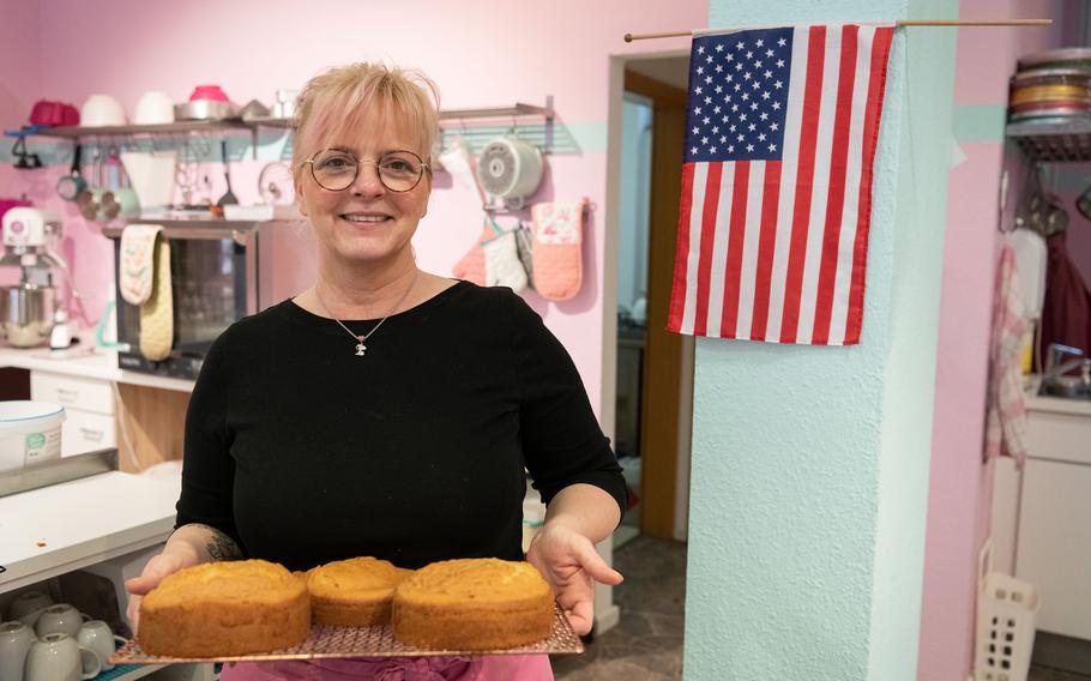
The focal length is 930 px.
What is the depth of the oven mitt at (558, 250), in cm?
339.1
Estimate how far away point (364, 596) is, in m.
1.144
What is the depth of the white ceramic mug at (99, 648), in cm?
183.2
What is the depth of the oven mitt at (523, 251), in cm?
350.6
